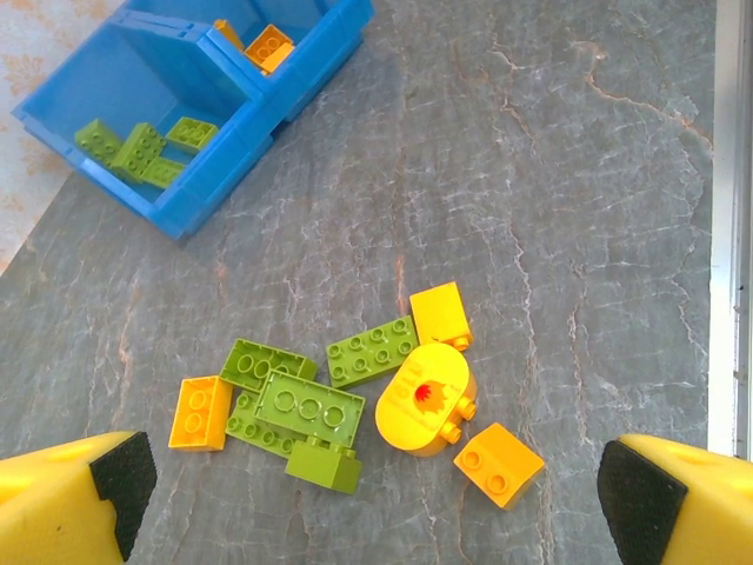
<question>Would a hand coming straight in from the right edge of the frame pass the long green brick seen at (367, 356)'s horizontal position before reaching the orange brick seen at (495, 459)'s?</question>
<answer>no</answer>
<question>From the camera's view, a person staring at the orange brick seen at (495, 459) hears 'look at the long green brick seen at (367, 356)'. Which way do they turn, left or right?</question>
<answer>left</answer>
<question>If you crop this photo from the top edge downward, is the lime green brick seen at (333, 467) the last of the two to be cut away, compared with the long green brick seen at (367, 356)?</question>
<answer>yes</answer>
